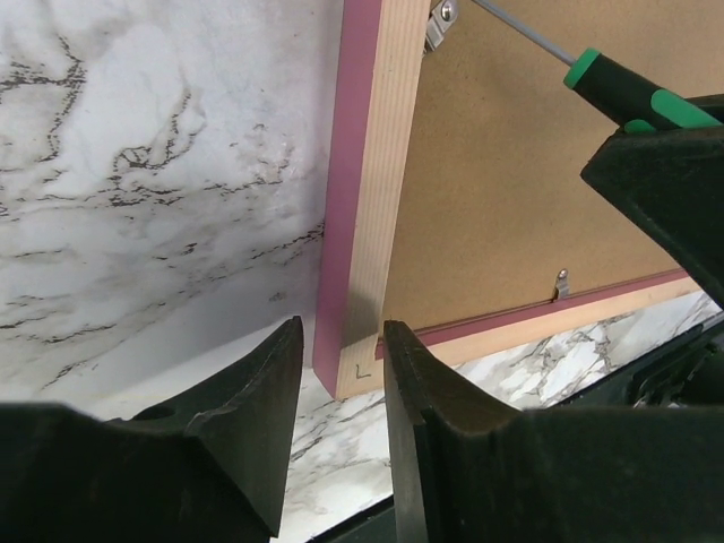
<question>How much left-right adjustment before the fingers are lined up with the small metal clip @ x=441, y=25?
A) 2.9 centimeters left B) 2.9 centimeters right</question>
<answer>B) 2.9 centimeters right</answer>
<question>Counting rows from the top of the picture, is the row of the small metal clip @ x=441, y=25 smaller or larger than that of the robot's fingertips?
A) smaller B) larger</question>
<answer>A) smaller</answer>
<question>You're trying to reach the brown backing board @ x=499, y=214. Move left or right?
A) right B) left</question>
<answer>A) right</answer>
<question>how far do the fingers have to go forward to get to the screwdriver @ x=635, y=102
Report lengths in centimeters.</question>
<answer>1.7 centimeters</answer>
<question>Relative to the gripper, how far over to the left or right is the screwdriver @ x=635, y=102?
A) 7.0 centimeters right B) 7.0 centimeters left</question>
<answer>A) 7.0 centimeters right</answer>
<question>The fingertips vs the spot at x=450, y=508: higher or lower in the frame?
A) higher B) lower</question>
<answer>A) higher</answer>
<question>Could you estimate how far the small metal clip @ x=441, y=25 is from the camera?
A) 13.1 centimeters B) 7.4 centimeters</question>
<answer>A) 13.1 centimeters</answer>
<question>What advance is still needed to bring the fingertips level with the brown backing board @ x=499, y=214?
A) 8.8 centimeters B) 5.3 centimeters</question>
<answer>B) 5.3 centimeters</answer>
